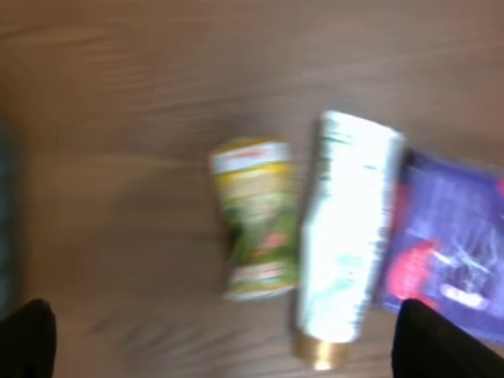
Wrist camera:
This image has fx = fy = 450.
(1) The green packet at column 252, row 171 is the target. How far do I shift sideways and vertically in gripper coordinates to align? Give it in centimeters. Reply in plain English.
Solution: It's 3.0 cm to the right and 9.2 cm down in the gripper's frame.
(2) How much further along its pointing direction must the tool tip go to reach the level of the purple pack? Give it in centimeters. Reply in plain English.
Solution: Still 21.7 cm.
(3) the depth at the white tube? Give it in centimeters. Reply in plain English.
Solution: The camera is 36.9 cm from the white tube.
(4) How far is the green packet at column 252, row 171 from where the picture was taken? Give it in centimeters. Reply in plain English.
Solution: 36.8 cm or so.
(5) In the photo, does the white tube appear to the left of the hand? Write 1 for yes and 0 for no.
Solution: 0
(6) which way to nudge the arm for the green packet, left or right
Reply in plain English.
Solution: The green packet? right.
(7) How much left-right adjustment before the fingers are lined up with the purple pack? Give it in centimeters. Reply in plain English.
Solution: My estimate is 20.4 cm to the right.
